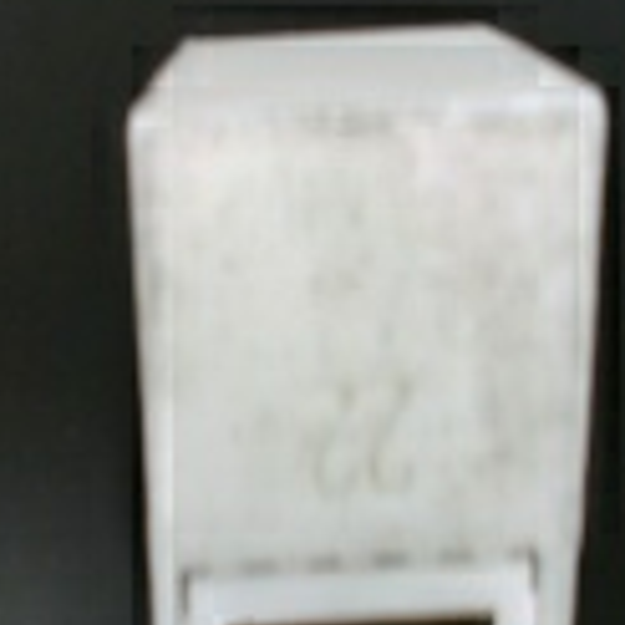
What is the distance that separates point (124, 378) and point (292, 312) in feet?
0.120

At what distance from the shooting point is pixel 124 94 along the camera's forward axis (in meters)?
0.081

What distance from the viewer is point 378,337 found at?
0.178ft

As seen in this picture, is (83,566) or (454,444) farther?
(83,566)

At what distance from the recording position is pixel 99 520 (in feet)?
0.285

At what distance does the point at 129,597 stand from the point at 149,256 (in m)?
0.043

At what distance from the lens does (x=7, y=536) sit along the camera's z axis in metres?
0.086

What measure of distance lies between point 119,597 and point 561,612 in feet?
0.165

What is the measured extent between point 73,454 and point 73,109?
0.068 feet

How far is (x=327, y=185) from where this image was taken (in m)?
0.052

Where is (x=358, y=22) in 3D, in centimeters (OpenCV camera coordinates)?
(0.5, -1.6, 8.1)

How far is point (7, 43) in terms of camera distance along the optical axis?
3.13 inches

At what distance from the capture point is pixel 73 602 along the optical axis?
0.088 m

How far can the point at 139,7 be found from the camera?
0.080 m

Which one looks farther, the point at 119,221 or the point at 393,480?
the point at 119,221

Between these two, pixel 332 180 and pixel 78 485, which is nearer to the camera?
pixel 332 180

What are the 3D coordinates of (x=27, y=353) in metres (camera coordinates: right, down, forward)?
(-0.030, 0.002, 0.084)

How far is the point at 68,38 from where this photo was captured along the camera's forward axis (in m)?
0.080

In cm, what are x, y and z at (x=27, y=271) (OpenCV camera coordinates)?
(-2.9, -0.2, 8.3)

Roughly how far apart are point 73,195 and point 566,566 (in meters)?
0.052
